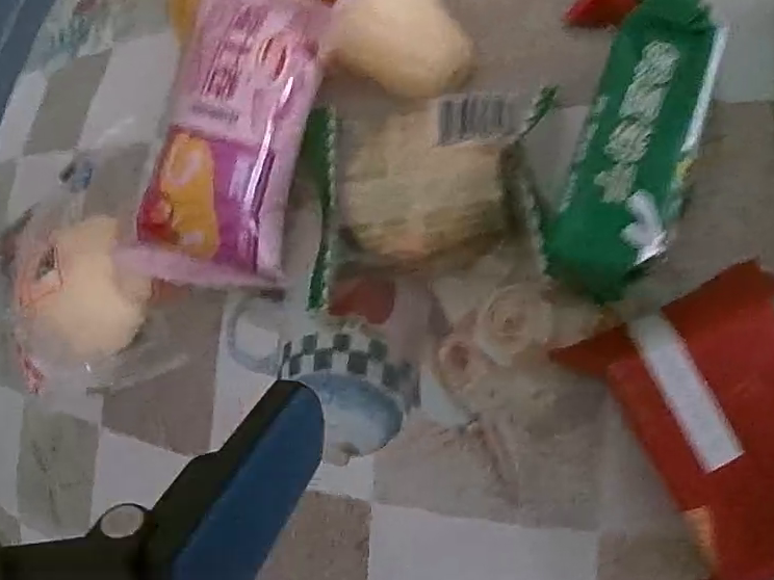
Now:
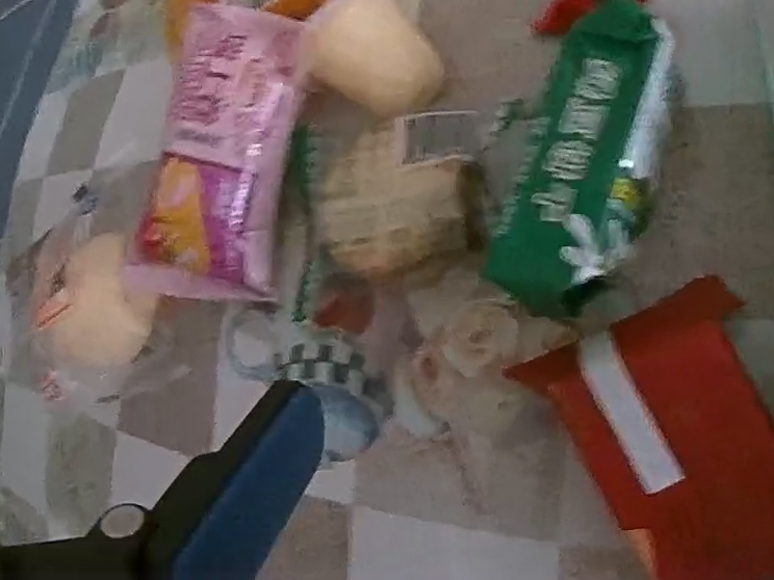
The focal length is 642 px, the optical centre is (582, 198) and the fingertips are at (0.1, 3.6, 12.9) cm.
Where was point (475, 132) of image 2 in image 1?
[515, 115]
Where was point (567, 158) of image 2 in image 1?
[626, 140]
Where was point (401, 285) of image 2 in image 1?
[427, 271]
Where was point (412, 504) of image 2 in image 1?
[438, 498]
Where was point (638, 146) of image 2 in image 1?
[697, 130]
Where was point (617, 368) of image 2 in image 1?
[676, 347]
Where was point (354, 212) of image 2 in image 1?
[384, 193]
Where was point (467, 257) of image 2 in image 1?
[504, 241]
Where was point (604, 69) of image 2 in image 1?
[667, 52]
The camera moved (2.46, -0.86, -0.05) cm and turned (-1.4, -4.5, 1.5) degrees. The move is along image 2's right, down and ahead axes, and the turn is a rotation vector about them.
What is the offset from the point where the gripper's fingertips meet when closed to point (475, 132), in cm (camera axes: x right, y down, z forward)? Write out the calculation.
Same point in image 1: (515, 115)
Lens distortion: small
Without the rotation = (515, 115) rotated by (1.4, 4.5, -1.5) degrees = (563, 101)
Disparity in x = 563 − 475 = 88 px
Pixels from centre = 563 − 582 = -19 px
Depth = (focal length × move right − pixels from centre × move ahead) / disparity = (642 × 2.46 − (-19) × (-0.05)) / 88 = (1579.32 − 0.95) / 88 = 1578.37 / 88 = 17.9 cm
Right of the camera = (x − centre x) × depth / focal length = (475 − 582) × 17.9 / 642 = -3.0 cm
Down from the camera = (y − centre y) × depth / focal length = (132 − 198) × 17.9 / 642 = -1.8 cm
From the fingertips = (right, down, depth) − fingertips = (-3.0, -1.8, 17.9) − (0.1, 3.6, 12.9) = (-3.1, -5.4, 5.0) cm
If I closed now, would that point be between the fingertips? no
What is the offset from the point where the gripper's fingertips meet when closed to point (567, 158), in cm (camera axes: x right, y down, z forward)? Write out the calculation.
Same point in image 1: (626, 140)
Lens distortion: small
Without the rotation = (626, 140) rotated by (1.4, 4.5, -1.5) degrees = (675, 122)
Disparity in x = 675 − 567 = 108 px
Pixels from centre = 675 − 582 = 93 px
Depth = (focal length × move right − pixels from centre × move ahead) / disparity = (642 × 2.46 − 93 × (-0.05)) / 108 = (1579.32 − (-4.65)) / 108 = 1583.97 / 108 = 14.7 cm
Right of the camera = (x − centre x) × depth / focal length = (567 − 582) × 14.7 / 642 = -0.3 cm
Down from the camera = (y − centre y) × depth / focal length = (158 − 198) × 14.7 / 642 = -0.9 cm
From the fingertips = (right, down, depth) − fingertips = (-0.3, -0.9, 14.7) − (0.1, 3.6, 12.9) = (-0.4, -4.5, 1.8) cm
If I closed now, would that point be between the fingertips? no
